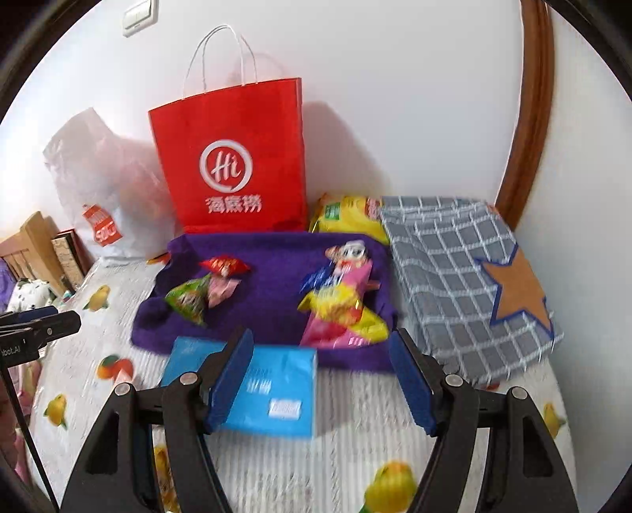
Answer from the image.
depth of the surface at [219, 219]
I'd say 37.8 centimetres.
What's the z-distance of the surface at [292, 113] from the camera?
25.8 centimetres.
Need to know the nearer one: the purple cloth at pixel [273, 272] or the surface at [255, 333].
the surface at [255, 333]
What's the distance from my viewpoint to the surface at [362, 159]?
I'd estimate 42.8 centimetres.
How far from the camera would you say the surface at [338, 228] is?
39.6 centimetres.
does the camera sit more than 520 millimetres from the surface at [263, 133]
No.
